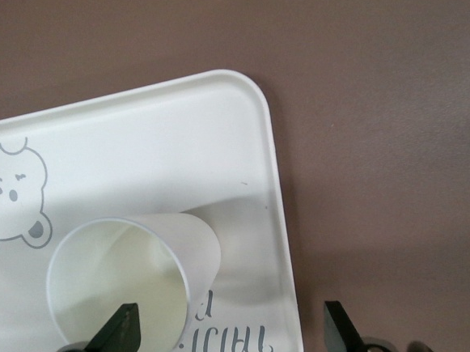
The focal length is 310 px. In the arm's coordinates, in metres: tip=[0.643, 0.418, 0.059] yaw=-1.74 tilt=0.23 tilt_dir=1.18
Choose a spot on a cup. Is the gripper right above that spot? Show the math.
Cup: pixel (154, 260)
Spot straight below the gripper: (254, 272)
Gap right in the image ≈ -0.073 m
Gap up in the image ≈ 0.007 m
Image right, in the arm's axes = (cos(yaw), sin(yaw)) = (cos(-1.74), sin(-1.74)) = (-0.168, -0.986)
Image up, in the arm's axes = (-sin(yaw), cos(yaw)) = (0.986, -0.168)
Move = gap right * image right + gap up * image up = -0.073 * (-0.168, -0.986) + 0.007 * (0.986, -0.168) = (0.019, 0.071) m
Goal = tip + move = (0.643, 0.418) + (0.019, 0.071) = (0.662, 0.489) m
Length of the move = sqrt(0.019^2 + 0.071^2) = 0.073 m
Lined up (within 0.02 m)? 0.073 >= 0.02, so no
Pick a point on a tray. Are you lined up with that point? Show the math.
Tray: pixel (182, 145)
Spot straight below the gripper: (254, 272)
Gap right in the image ≈ -0.050 m
Gap up in the image ≈ 0.091 m
Image right, in the arm's axes = (cos(yaw), sin(yaw)) = (cos(-1.74), sin(-1.74)) = (-0.168, -0.986)
Image up, in the arm's axes = (-sin(yaw), cos(yaw)) = (0.986, -0.168)
Move = gap right * image right + gap up * image up = -0.050 * (-0.168, -0.986) + 0.091 * (0.986, -0.168) = (0.098, 0.034) m
Goal = tip + move = (0.643, 0.418) + (0.098, 0.034) = (0.741, 0.452) m
Length of the move = sqrt(0.098^2 + 0.034^2) = 0.104 m
Lined up (within 0.02 m)? 0.104 >= 0.02, so no
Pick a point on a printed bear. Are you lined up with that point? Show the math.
Printed bear: pixel (19, 171)
Spot straight below the gripper: (254, 272)
Gap right in the image ≈ -0.194 m
Gap up in the image ≈ 0.074 m
Image right, in the arm's axes = (cos(yaw), sin(yaw)) = (cos(-1.74), sin(-1.74)) = (-0.168, -0.986)
Image up, in the arm's axes = (-sin(yaw), cos(yaw)) = (0.986, -0.168)
Move = gap right * image right + gap up * image up = -0.194 * (-0.168, -0.986) + 0.074 * (0.986, -0.168) = (0.106, 0.179) m
Goal = tip + move = (0.643, 0.418) + (0.106, 0.179) = (0.749, 0.597) m
Length of the move = sqrt(0.106^2 + 0.179^2) = 0.208 m
Lined up (within 0.02 m)? 0.208 >= 0.02, so no
